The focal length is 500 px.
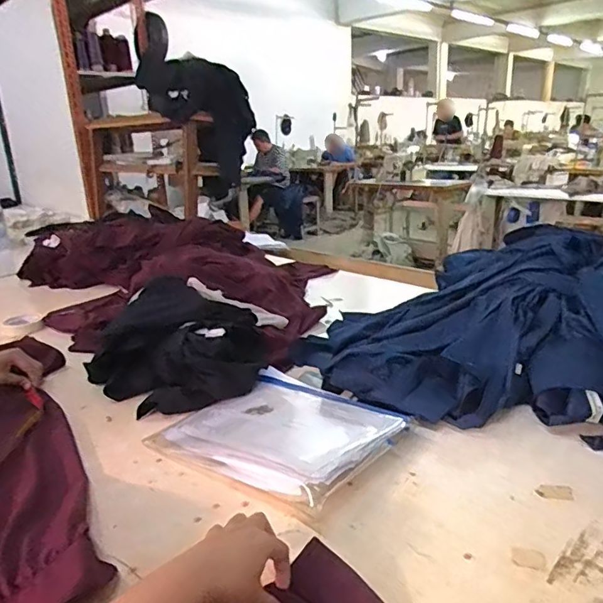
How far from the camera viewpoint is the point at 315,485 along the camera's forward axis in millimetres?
590

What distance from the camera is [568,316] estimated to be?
771 millimetres

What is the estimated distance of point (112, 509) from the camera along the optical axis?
0.617m

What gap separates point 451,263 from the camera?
44.49 inches

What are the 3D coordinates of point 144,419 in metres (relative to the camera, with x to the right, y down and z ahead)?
(-0.251, 0.189, 0.805)

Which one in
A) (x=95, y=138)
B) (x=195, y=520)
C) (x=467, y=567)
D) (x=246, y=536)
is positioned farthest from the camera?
(x=95, y=138)

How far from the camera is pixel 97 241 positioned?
1500mm

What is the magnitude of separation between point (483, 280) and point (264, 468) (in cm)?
57.7

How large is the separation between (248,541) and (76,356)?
77.5 cm

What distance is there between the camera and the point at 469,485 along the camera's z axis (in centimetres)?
63.3

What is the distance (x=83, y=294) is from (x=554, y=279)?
1258mm

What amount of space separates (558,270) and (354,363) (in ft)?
1.313

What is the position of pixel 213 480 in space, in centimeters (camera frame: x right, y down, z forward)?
(-11.5, 23.5, 66.2)

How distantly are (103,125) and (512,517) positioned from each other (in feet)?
8.554

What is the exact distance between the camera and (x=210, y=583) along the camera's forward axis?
0.406m

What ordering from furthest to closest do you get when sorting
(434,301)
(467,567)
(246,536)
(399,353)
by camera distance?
(434,301) > (399,353) > (467,567) > (246,536)

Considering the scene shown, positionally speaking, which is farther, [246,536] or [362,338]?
[362,338]

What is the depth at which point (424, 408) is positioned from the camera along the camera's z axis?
758mm

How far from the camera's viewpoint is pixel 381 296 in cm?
154.2

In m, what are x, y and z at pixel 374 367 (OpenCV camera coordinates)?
(0.117, 0.105, 0.809)

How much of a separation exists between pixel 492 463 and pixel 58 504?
556mm

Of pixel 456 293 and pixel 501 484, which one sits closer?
pixel 501 484

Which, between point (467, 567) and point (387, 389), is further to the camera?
point (387, 389)
